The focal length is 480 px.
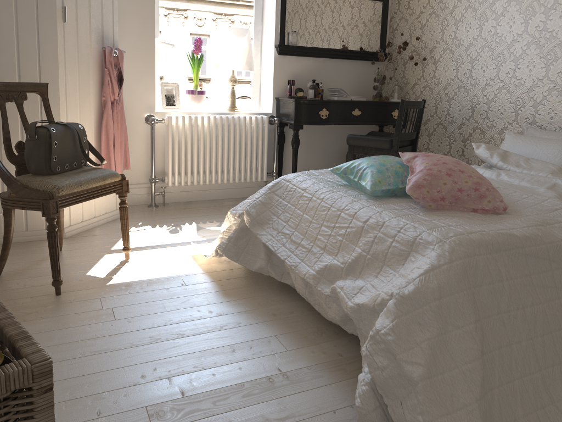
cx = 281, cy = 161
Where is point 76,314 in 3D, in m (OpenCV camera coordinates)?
(-0.81, 0.60, 1.91)

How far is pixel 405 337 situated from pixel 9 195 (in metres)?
1.79

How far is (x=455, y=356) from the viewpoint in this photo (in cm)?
118

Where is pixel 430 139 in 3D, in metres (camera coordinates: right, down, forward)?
(1.21, -0.19, 3.93)

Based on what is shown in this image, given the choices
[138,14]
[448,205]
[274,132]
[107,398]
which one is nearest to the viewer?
[107,398]

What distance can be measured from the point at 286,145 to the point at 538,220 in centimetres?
266

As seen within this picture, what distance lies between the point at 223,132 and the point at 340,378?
2.44 metres

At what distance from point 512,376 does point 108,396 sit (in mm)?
1130

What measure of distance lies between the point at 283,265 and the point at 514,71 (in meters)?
2.13

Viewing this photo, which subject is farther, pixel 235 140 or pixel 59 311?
pixel 235 140

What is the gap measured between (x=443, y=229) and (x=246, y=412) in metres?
0.78

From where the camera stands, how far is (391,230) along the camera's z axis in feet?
5.12

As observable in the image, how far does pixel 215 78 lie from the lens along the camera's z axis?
4.00 metres

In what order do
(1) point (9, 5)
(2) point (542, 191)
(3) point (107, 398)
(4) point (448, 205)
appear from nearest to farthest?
1. (3) point (107, 398)
2. (4) point (448, 205)
3. (2) point (542, 191)
4. (1) point (9, 5)

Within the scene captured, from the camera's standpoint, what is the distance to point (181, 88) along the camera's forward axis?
389 centimetres

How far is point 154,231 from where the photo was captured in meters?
3.01

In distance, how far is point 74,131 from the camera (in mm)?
2309

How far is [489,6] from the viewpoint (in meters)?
3.36

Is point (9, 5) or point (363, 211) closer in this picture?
point (363, 211)

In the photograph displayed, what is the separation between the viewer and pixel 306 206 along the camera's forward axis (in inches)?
80.5

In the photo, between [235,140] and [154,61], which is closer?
[154,61]

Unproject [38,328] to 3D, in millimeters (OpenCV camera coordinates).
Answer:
(-899, 616, 1797)

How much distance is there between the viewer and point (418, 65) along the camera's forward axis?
13.2 ft
